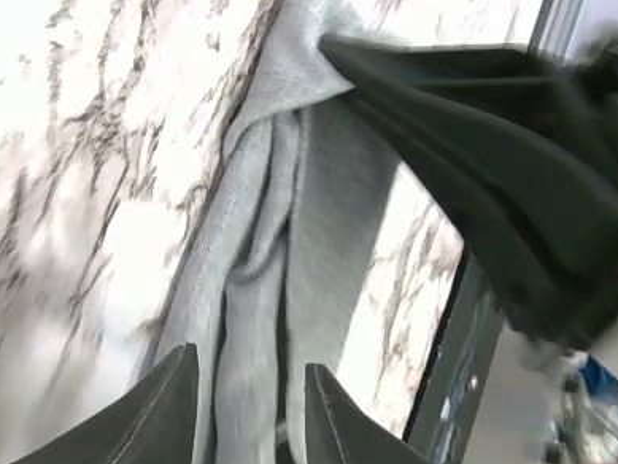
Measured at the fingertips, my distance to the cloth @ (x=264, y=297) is 6 centimetres.
